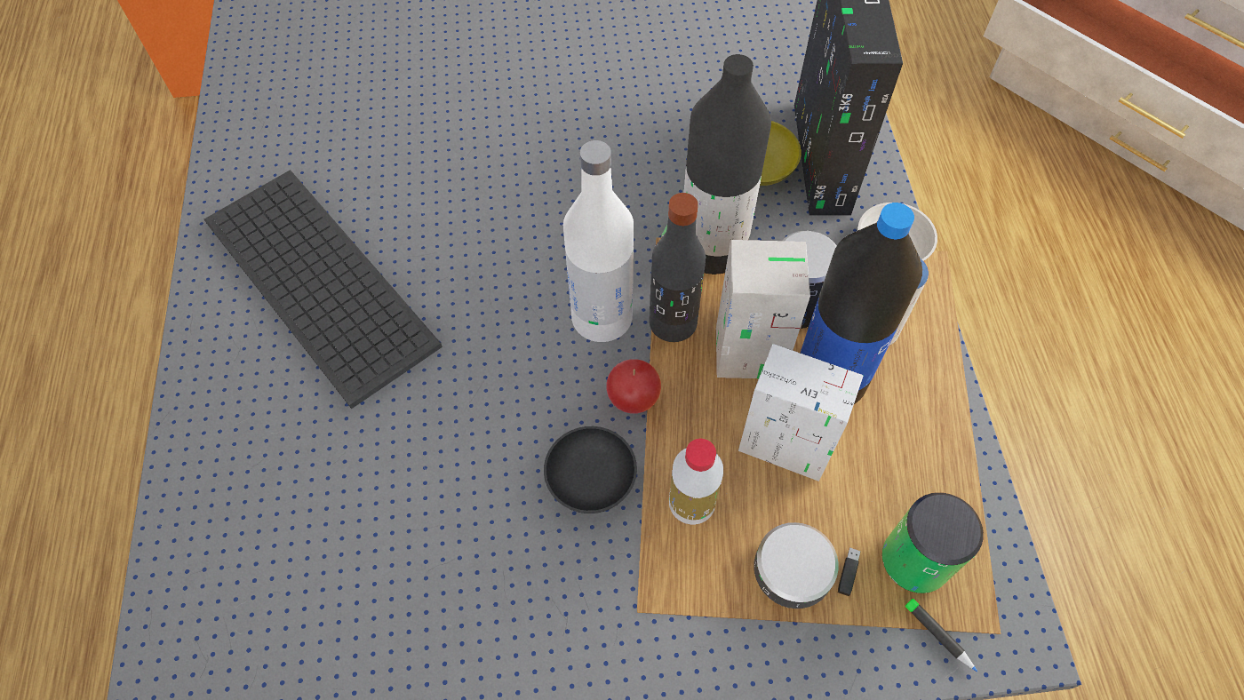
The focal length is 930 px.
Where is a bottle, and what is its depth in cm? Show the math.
Pixel: (677, 274)
Edges: (651, 266), (703, 268)
Apparent span = sqrt((703 - 651)^2 + (268 - 266)^2) = 52 px
Physical span ≈ 5.8 cm
Depth = focal length * physical span / apparent span = 930 * 5.8 / 52 = 103.7 cm
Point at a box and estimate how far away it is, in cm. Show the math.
Pixel: (799, 411)
Edges: (753, 397), (843, 429)
Apparent span = sqrt((843 - 753)^2 + (429 - 397)^2) = 96 px
Physical span ≈ 9.5 cm
Depth = focal length * physical span / apparent span = 930 * 9.5 / 96 = 92.0 cm
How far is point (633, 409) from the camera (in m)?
1.059
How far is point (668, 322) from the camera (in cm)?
110.1
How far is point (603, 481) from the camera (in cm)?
104.7
